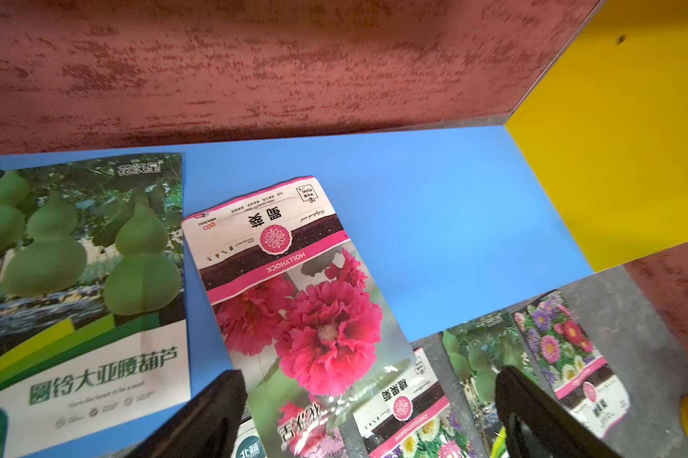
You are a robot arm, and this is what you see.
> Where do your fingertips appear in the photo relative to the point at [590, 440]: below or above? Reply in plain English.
The fingertips appear above the point at [590, 440] in the photo.
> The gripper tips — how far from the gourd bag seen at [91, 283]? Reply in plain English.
Straight-line range from the fingertips to the gourd bag seen at [91, 283]: 0.192 m.
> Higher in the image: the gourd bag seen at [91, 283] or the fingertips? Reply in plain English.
In the image, the gourd bag seen at [91, 283] appears higher than the fingertips.
